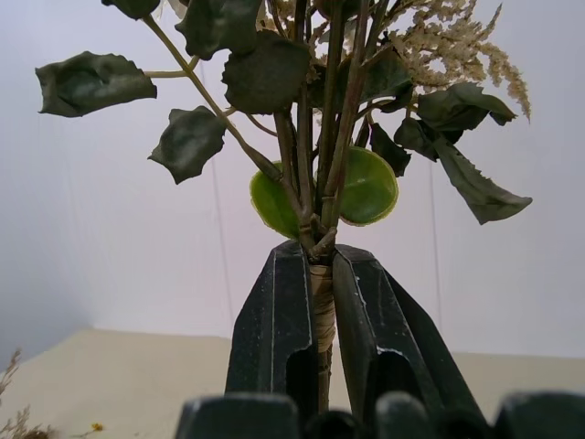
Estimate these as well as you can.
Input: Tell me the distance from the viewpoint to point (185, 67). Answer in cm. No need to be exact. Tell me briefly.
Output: Somewhere near 13 centimetres.
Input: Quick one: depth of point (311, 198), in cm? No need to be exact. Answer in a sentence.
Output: It's 10 centimetres away.
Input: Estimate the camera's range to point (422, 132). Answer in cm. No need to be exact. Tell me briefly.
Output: Estimated at 12 centimetres.
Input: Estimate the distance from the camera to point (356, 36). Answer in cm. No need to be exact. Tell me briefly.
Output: Maybe 9 centimetres.
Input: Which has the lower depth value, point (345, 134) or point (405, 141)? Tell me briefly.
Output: Closer: point (345, 134)
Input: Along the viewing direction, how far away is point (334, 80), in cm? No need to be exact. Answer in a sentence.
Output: The camera is 10 centimetres from point (334, 80).
